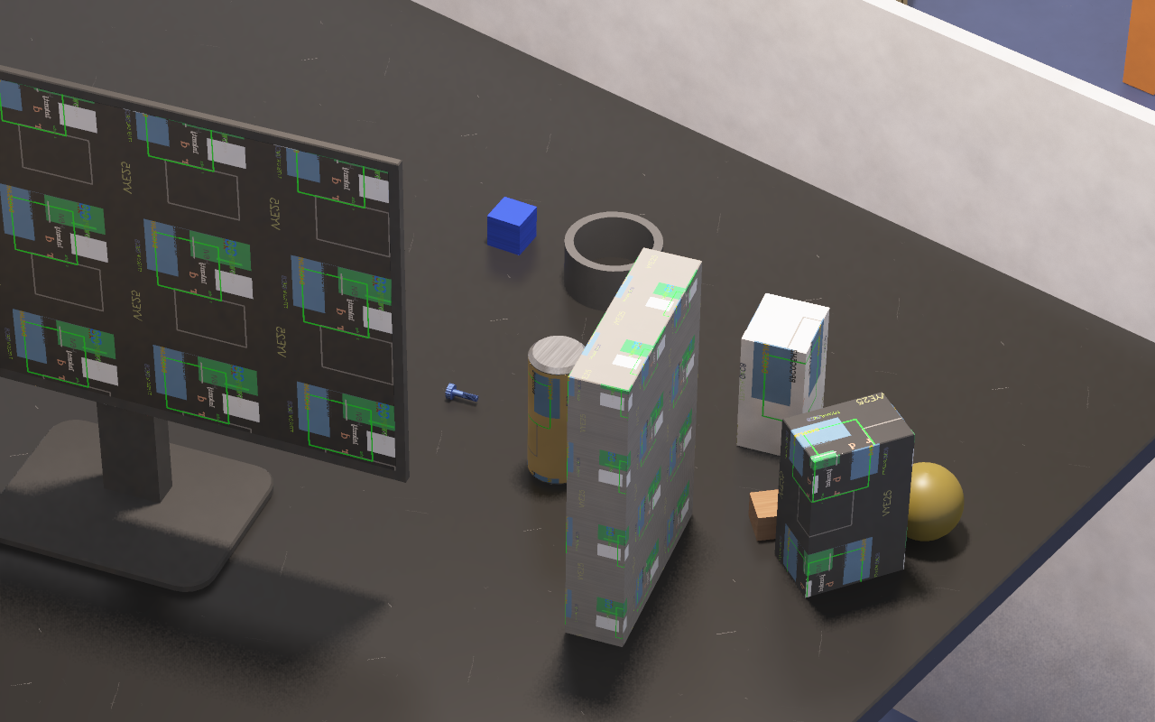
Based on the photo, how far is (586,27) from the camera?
13.423ft

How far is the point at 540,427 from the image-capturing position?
3405 mm

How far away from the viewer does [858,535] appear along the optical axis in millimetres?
3313

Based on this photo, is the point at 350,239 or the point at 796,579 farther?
the point at 796,579

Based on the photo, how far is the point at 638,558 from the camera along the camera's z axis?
326.3cm

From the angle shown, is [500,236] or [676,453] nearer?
[676,453]

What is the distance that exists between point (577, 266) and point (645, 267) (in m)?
0.399

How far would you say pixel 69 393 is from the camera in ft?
10.992

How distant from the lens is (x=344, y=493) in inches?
135.22

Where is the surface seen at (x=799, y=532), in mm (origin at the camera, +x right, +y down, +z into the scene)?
(190, 147, 3307)

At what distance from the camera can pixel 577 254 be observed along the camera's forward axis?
11.911ft

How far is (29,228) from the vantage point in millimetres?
3248

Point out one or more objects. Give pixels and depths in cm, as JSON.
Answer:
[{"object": "monitor", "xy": [189, 319], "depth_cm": 324.4}, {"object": "can", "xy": [549, 406], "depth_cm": 338.5}]

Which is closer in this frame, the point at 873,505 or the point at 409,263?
the point at 873,505

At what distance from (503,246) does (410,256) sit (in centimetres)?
9.0

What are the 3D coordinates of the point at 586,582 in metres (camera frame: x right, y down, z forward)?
(0.008, 0.186, 3.251)

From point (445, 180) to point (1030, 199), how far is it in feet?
1.887

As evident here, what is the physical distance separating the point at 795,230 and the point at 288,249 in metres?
0.739
